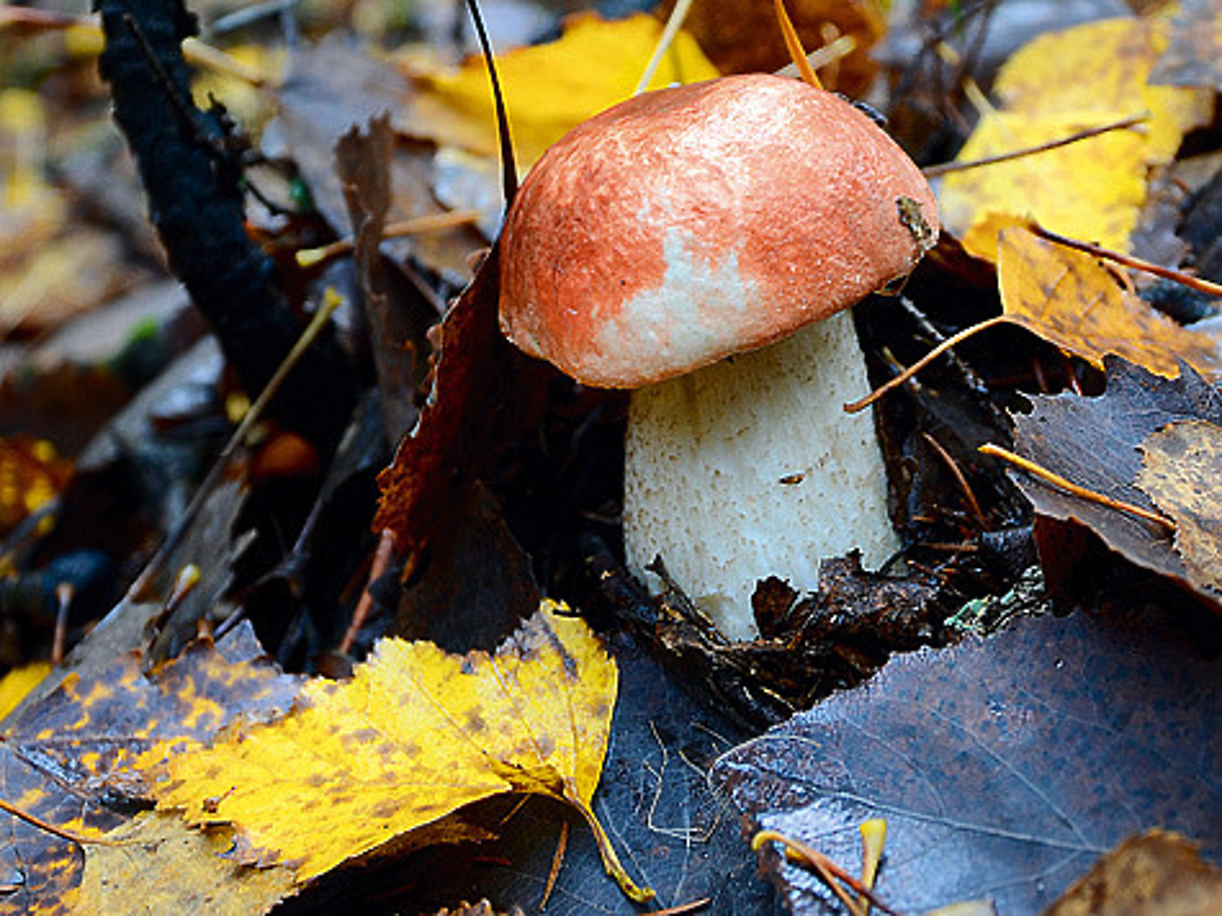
Operator: Judging by the image, how wide do you think the mushroom seen at (726, 317) is?
(A) 7.3 centimetres (B) 15.2 centimetres
Robot: (A) 7.3 centimetres
Operator: Jaw opening for the white mushroom stem seen at (757, 472)?
(A) 10.2 centimetres (B) 4.2 centimetres (C) 2.7 centimetres (D) 6.6 centimetres
Robot: (B) 4.2 centimetres
Operator: The small stick seen at (232, 446) — how wide is it in reality?
Robot: 0.2 centimetres.
